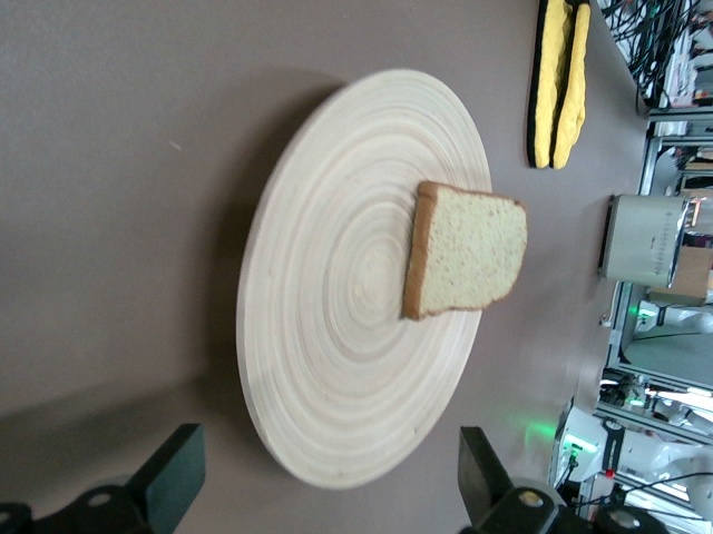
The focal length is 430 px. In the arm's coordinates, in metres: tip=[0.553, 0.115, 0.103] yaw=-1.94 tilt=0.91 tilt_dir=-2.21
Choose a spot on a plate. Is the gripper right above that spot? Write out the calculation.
Plate: at (334, 289)
Where the gripper would land: (187, 355)
Offset right in the image: about 0.107 m
Offset up in the image: about 0.008 m
Image right, in the arm's axes = (cos(yaw), sin(yaw)) = (cos(-1.94), sin(-1.94)) = (-0.361, -0.933)
Image up, in the arm's axes = (-sin(yaw), cos(yaw)) = (0.933, -0.361)
Move = offset right * image right + offset up * image up = 0.107 * (-0.361, -0.933) + 0.008 * (0.933, -0.361) = (-0.031, -0.103) m
Target = tip + move = (0.553, 0.115) + (-0.031, -0.103) = (0.522, 0.012) m
Length of the move = sqrt((-0.031)^2 + (-0.103)^2) = 0.108 m
Lined up (within 0.02 m)? 0.108 >= 0.02, so no
